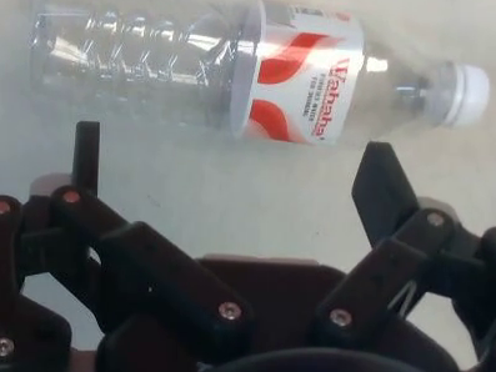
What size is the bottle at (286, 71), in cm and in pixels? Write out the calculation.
Actual size: about 22.4 cm
Edges: (31, 42), (488, 94)
Apparent size = sqrt((488 - 31)^2 + (94 - 42)^2) = 460 px
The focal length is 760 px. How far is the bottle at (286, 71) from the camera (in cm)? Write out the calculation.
Depth = focal length * actual size / apparent size = 760 * 22.4 / 460 = 37.0 cm
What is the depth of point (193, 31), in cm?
35.9
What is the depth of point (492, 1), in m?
0.394
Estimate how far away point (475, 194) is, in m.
0.458
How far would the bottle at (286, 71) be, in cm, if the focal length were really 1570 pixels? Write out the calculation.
Depth = focal length * actual size / apparent size = 1570 * 22.4 / 460 = 76.5 cm
